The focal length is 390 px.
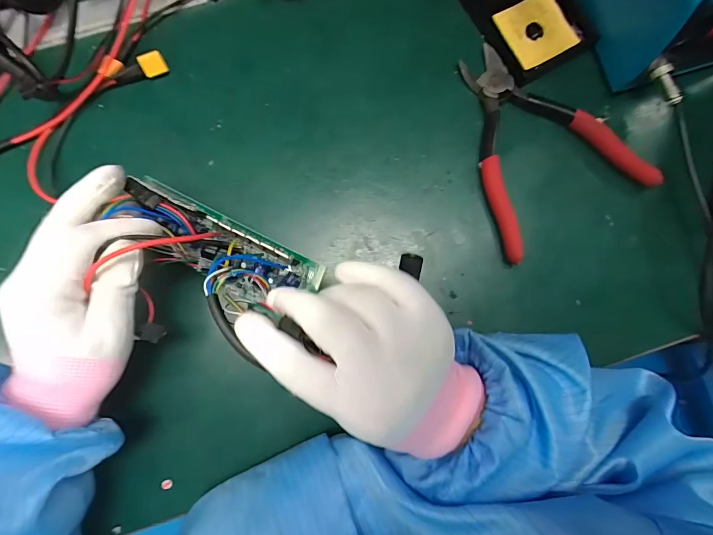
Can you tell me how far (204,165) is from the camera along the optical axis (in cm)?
31.9

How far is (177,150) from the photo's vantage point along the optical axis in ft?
1.056

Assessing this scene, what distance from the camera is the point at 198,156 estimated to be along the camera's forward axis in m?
0.321

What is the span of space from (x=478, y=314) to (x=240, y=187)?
21.8cm

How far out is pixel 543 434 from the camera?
0.748 ft

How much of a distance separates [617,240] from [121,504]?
0.442 metres

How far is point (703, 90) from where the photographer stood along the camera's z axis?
1.205 ft

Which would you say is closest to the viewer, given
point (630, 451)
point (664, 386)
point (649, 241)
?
point (630, 451)

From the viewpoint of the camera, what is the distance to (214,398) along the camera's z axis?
299mm

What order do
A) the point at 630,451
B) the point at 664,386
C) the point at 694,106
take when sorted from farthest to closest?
the point at 694,106
the point at 664,386
the point at 630,451

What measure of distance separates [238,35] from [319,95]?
86mm

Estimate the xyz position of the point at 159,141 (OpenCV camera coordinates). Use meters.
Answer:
(-0.164, -0.105, 0.324)

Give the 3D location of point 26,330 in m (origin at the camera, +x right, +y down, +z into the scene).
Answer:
(-0.185, 0.035, 0.218)

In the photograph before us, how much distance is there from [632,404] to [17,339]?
0.401 metres

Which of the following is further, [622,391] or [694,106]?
[694,106]

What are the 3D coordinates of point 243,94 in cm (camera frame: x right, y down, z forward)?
(-9.6, -14.6, 32.8)

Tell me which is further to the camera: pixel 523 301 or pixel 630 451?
pixel 523 301

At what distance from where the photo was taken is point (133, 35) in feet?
1.076

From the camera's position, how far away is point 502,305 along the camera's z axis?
0.312m

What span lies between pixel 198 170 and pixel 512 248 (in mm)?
260

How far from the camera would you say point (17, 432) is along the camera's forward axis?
193 mm

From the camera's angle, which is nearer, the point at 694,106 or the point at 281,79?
the point at 281,79

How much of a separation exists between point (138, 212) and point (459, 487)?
25.4cm
